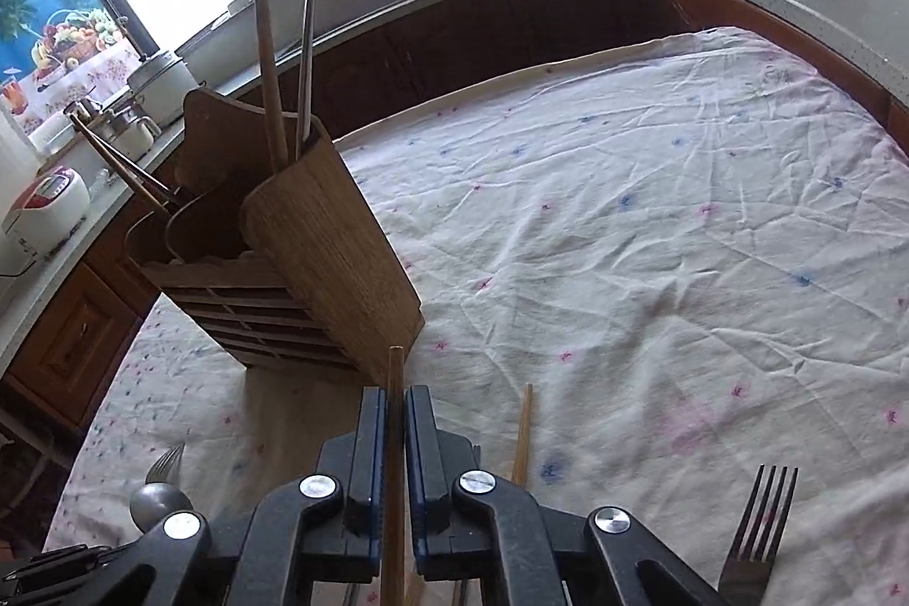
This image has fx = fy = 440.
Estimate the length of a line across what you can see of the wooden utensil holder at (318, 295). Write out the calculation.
Physical size ≈ 12.7 cm
Opposite edges: (224, 185), (331, 378)
Apparent size = √((331 − 224)² + (378 − 185)²) = 221 px
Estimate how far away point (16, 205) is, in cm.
97.4
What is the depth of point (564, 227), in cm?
27.2
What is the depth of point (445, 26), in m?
1.045
